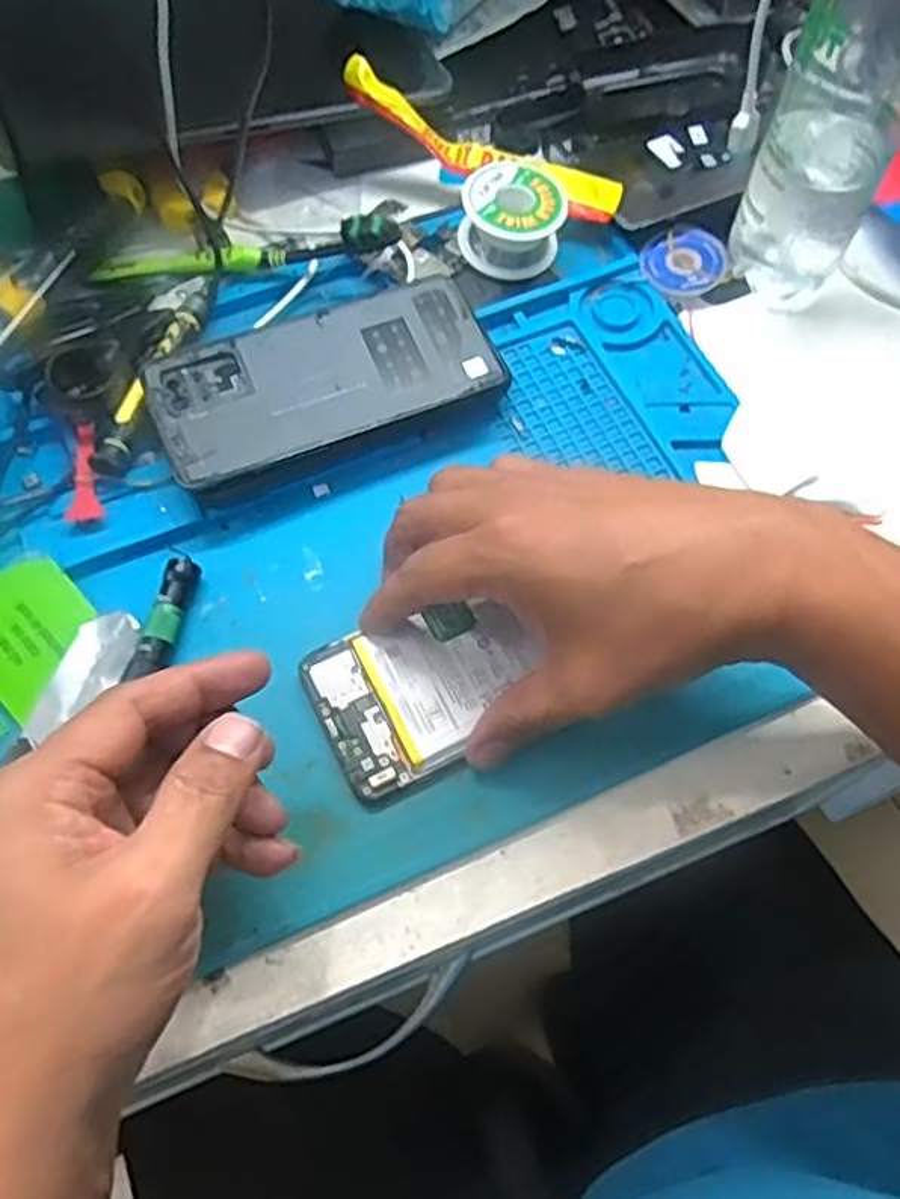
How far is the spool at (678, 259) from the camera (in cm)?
46.6
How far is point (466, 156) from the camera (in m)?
0.456
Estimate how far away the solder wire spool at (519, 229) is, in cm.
45.6
